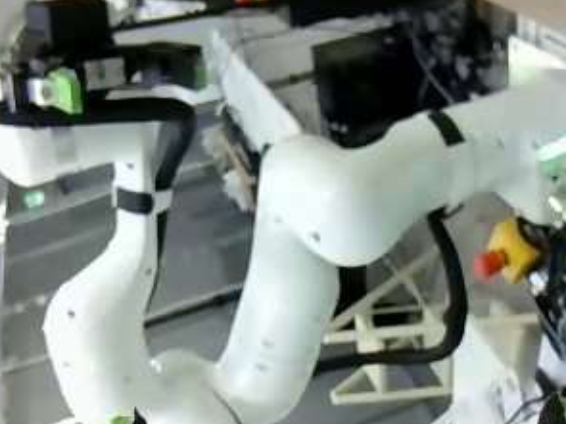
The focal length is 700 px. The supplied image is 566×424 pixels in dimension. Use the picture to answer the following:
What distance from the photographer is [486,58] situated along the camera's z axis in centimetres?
247.5

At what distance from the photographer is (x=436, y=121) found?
79.7cm

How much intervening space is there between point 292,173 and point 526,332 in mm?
533

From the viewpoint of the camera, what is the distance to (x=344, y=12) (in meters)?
1.849

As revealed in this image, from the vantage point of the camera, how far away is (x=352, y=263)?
73.0cm

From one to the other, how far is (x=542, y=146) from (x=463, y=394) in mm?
544

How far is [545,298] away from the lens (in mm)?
1006

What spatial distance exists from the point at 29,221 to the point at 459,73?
3.424m

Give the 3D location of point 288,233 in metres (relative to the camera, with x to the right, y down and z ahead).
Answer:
(0.006, 0.023, 0.771)

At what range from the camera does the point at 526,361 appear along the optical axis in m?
1.022

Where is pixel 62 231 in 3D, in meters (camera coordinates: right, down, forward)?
(-1.553, 0.128, 4.801)

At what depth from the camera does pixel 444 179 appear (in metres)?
0.779

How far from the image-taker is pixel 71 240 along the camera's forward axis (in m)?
4.691

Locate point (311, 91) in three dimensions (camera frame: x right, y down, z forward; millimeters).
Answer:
(128, -542, 3126)

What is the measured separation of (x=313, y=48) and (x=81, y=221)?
8.559 ft

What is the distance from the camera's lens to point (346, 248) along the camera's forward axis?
727 millimetres
